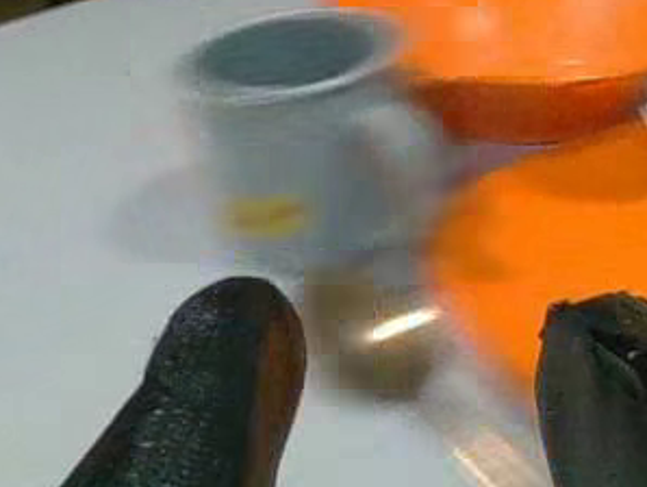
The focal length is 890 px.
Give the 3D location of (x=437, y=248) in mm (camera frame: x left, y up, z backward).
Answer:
(-42, -3, -320)

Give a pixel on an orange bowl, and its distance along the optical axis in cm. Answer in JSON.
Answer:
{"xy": [559, 20], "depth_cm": 45.6}

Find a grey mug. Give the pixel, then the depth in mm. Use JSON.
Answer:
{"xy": [287, 129], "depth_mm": 300}

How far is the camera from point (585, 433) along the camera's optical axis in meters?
0.09

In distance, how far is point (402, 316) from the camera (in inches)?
12.26

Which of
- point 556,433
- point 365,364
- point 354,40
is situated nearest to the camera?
point 556,433

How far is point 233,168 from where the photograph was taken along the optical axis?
31.6 centimetres

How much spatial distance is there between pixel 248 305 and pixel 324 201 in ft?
0.75

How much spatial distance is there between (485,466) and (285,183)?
11.9 centimetres

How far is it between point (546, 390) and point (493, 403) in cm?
17.8

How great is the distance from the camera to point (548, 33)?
1.493 ft

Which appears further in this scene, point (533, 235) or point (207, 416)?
point (533, 235)

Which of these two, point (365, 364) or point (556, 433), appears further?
point (365, 364)

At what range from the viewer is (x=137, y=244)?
1.251 feet

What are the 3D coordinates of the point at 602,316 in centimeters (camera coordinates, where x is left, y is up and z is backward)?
(-2.8, -0.7, -8.8)

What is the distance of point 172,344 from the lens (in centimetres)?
8.2

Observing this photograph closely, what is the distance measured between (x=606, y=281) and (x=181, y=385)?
10.08 inches

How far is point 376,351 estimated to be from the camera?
296 millimetres

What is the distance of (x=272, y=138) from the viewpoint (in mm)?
302
